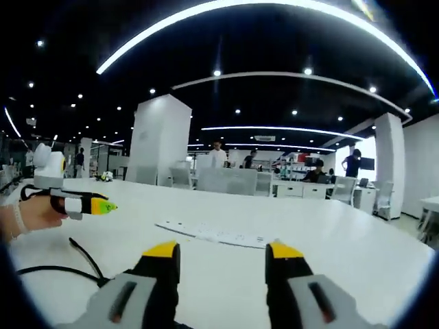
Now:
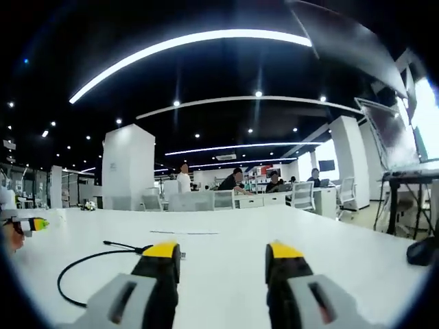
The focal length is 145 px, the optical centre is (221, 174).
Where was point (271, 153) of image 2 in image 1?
[311, 141]
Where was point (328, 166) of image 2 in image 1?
[368, 164]
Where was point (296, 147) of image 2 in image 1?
[337, 138]
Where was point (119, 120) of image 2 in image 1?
[152, 90]
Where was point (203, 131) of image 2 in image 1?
[243, 107]
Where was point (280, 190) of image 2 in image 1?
[320, 181]
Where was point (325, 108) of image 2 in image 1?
[373, 101]
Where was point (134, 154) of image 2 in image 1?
[167, 125]
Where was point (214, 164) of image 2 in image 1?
[251, 144]
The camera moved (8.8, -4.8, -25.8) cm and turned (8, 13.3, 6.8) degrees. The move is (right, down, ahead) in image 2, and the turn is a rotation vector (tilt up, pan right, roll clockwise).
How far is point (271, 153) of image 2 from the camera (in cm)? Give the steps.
Match in image 1: (311, 141)
Lens distortion: too large to triangulate
Depth by eye ≈ 546.4 cm
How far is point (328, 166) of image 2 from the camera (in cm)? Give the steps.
Match in image 1: (368, 164)
Lens distortion: too large to triangulate
Depth by eye ≈ 349.2 cm
